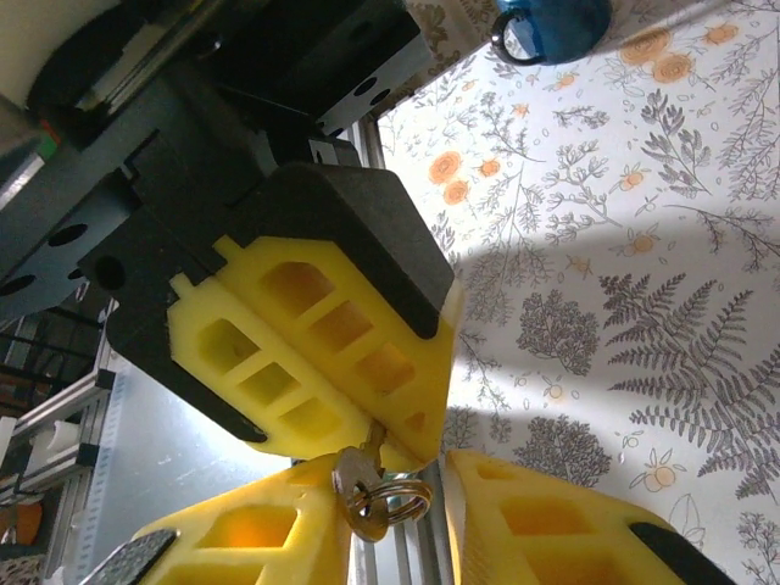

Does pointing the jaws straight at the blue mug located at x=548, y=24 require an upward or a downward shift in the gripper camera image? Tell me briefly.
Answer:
Looks like up.
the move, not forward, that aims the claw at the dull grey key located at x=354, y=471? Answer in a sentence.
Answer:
I'd say 0.8 centimetres to the left and 0.8 centimetres up.
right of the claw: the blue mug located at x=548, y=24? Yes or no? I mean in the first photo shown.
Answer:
Yes
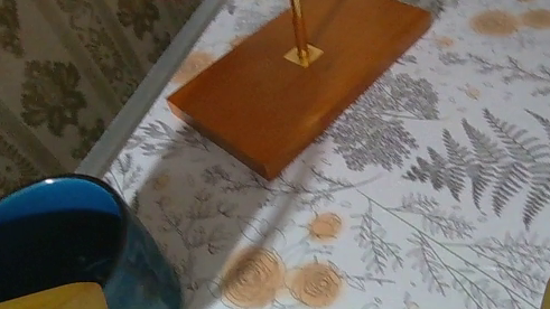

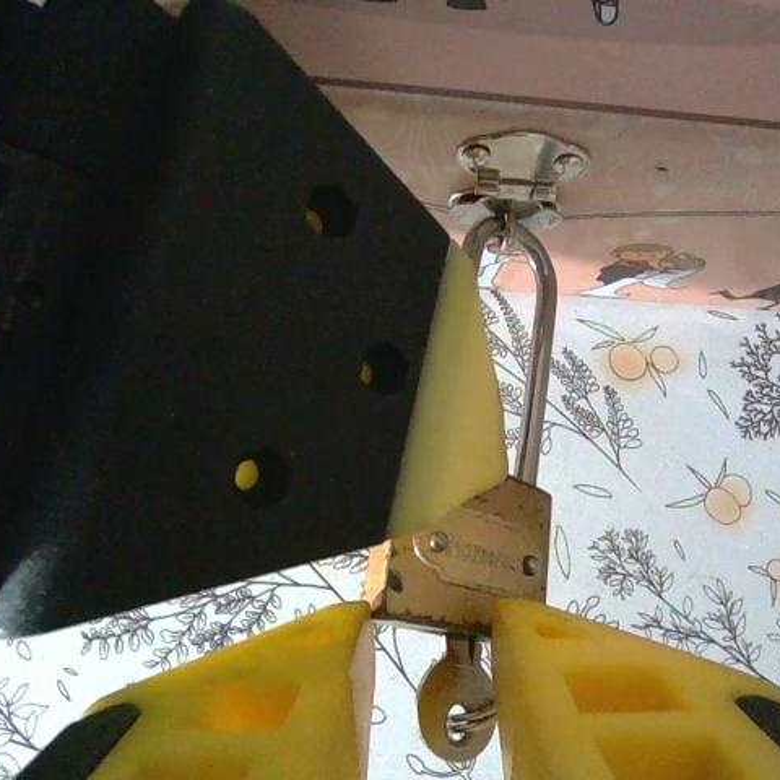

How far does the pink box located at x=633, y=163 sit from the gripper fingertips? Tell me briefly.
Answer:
9.3 centimetres in a straight line.
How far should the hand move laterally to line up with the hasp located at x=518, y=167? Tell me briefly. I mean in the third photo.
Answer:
Best guess: 1.8 centimetres to the right.
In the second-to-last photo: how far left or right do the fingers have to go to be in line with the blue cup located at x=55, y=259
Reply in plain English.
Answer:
14.4 centimetres to the left to line up with the blue cup located at x=55, y=259.
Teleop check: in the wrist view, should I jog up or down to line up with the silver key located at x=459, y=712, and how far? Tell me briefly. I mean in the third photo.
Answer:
1.3 centimetres down relative to the gripper axis.
